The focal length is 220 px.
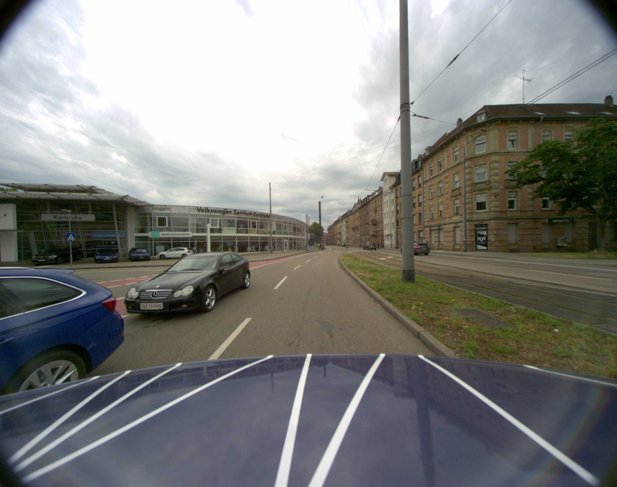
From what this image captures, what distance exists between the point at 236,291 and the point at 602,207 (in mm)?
33151

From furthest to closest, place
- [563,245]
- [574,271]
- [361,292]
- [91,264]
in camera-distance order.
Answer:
[563,245]
[91,264]
[574,271]
[361,292]

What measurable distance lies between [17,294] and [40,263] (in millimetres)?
30726

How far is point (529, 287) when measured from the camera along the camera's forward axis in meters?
7.42

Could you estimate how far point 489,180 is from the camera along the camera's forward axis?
83.4 ft

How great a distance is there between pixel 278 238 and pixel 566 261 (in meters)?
37.7

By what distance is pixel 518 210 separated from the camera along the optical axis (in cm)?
2504

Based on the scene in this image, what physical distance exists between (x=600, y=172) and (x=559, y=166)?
2.19 meters

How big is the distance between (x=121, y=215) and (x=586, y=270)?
43.0 metres

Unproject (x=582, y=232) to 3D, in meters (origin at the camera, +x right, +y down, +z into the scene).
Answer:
(31.76, -1.60, 25.23)

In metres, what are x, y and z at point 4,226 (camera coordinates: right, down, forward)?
(-32.19, -2.09, 22.82)

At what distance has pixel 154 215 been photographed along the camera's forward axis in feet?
98.2

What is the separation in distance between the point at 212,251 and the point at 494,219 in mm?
37381

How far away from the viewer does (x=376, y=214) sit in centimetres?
6336

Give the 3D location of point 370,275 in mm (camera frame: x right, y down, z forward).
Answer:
(2880, 1360, 10174)

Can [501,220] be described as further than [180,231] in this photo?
No

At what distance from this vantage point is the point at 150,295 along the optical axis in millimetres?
4452

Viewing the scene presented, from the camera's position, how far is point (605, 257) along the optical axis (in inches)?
694

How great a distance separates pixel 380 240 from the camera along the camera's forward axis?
60245 mm

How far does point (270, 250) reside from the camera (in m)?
41.3

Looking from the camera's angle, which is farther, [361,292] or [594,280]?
[594,280]

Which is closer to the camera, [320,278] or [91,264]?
[320,278]

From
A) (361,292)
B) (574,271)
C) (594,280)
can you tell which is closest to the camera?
(361,292)
